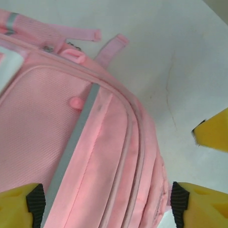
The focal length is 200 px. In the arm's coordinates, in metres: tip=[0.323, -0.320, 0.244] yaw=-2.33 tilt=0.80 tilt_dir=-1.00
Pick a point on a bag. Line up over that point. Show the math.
Bag: pixel (90, 150)
Spot straight below the gripper: (80, 189)
Offset right in the picture ≈ 0.008 m
Offset up in the picture ≈ 0.039 m
Picture right, in the arm's axes = (cos(yaw), sin(yaw)) = (cos(-2.33), sin(-2.33)) = (-0.688, -0.725)
Picture up, in the arm's axes = (-sin(yaw), cos(yaw)) = (0.725, -0.688)
Move = offset right × picture right + offset up × picture up = 0.008 × (-0.688, -0.725) + 0.039 × (0.725, -0.688) = (0.023, -0.033) m
New position = tip + move = (0.323, -0.320) + (0.023, -0.033) = (0.346, -0.353) m
Distance to move = √(0.023² + (-0.033)²) = 0.040 m
Already lined up (within 0.02 m)? 0.040 ≥ 0.02, so no
